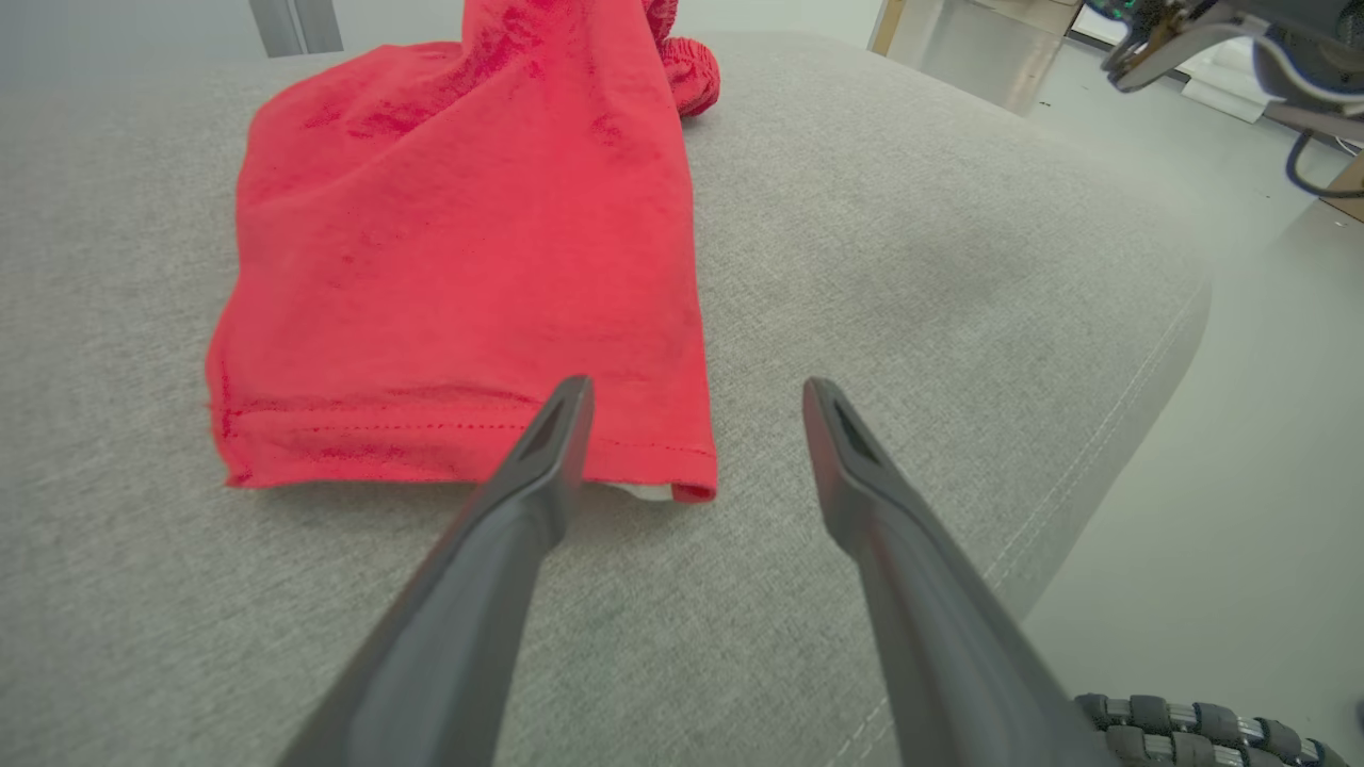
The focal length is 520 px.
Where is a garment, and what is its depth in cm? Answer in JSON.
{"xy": [466, 179], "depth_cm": 16.7}
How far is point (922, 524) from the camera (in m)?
0.07
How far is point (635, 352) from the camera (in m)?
0.15
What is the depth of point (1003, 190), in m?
0.33
